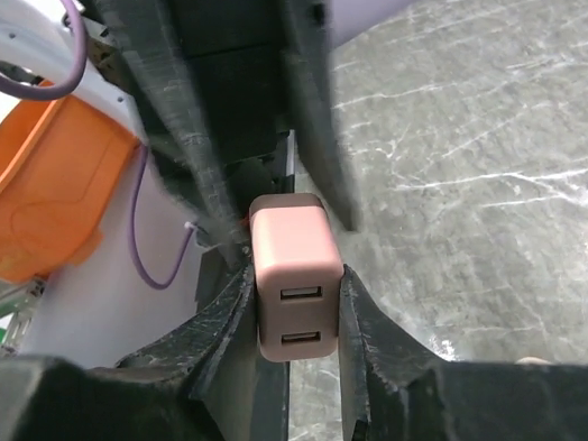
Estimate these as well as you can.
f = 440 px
distance from camera to the orange bin located at x=38, y=192? Answer in a sentence.
=> It's about 64.9 centimeters away.
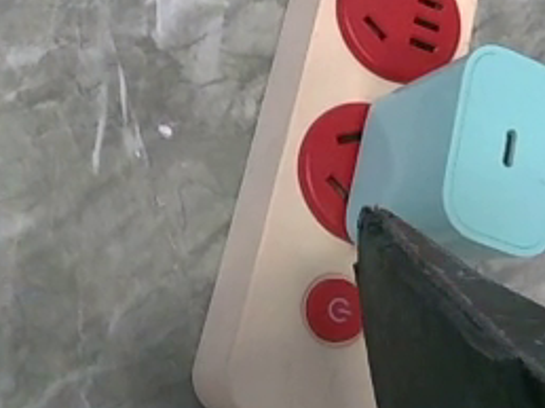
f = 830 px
distance from camera to point x=49, y=227? Answer in a sentence.
=> It's about 21.2 centimeters away.
